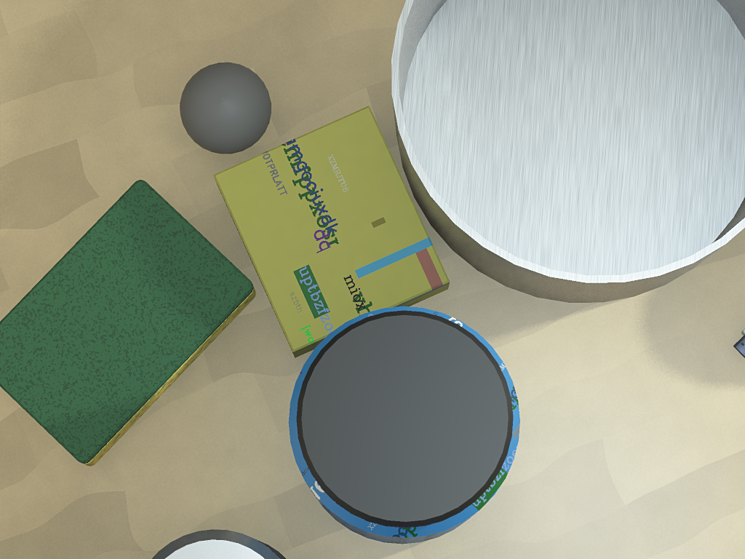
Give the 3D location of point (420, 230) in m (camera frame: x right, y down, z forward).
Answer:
(0.020, -0.021, 1.111)

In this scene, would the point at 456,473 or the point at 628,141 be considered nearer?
the point at 456,473

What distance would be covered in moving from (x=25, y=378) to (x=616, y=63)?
0.293 metres

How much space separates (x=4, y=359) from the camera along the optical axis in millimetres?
1104

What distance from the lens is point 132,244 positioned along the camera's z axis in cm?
111.0

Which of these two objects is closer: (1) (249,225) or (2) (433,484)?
(2) (433,484)

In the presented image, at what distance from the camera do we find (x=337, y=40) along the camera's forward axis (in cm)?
115.0

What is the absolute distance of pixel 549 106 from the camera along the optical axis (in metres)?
1.142

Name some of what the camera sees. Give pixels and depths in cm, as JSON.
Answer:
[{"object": "jar", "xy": [404, 423], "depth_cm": 97.8}, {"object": "box", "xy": [331, 228], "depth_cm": 111.1}]

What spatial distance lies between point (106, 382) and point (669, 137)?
26.9cm

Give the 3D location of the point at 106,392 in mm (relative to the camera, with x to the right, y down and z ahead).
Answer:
(-113, 48, 1102)

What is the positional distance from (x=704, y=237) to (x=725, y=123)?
5.2cm

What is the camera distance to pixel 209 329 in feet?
3.627

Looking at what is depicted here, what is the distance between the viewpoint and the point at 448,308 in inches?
44.72

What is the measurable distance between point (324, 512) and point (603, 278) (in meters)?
0.174

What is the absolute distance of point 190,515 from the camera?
1125 millimetres

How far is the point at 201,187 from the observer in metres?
1.142
